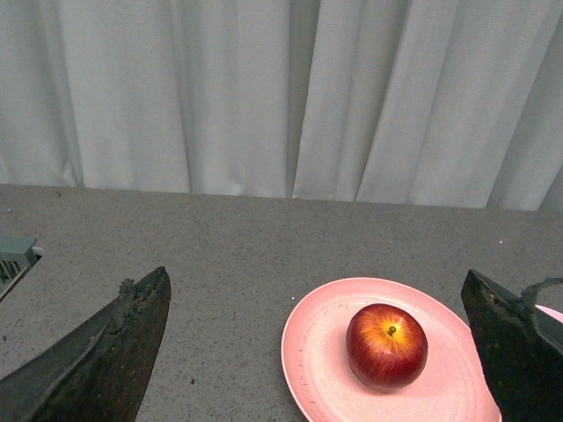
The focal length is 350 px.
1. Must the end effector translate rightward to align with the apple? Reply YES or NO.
YES.
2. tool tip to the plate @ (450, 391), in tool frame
Move the gripper 6.7 inches right, 10.9 inches down and 5.7 inches forward.
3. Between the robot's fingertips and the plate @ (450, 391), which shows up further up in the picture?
In the picture, the robot's fingertips appear further up.
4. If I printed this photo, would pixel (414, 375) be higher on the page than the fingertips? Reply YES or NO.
NO.
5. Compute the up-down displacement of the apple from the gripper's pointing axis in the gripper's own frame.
A correction of 8.1 inches down.
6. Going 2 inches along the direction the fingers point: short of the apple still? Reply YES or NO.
YES.
